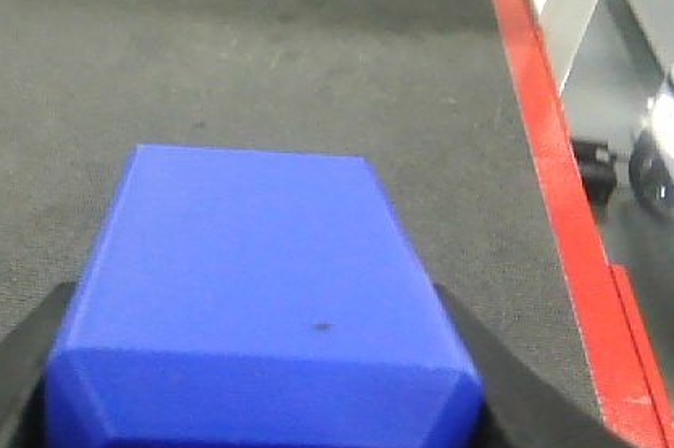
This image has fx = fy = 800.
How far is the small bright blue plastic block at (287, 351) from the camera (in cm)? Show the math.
Physical span ≈ 4.6 cm
Opposite edges: (54, 351), (465, 351)
Apparent span = 465 − 54 = 411 px
Depth = focal length × physical span / apparent span = 800 × 4.6 / 411 = 9.0 cm
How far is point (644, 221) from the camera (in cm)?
154.0
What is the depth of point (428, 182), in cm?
52.4
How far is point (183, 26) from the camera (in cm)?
64.3
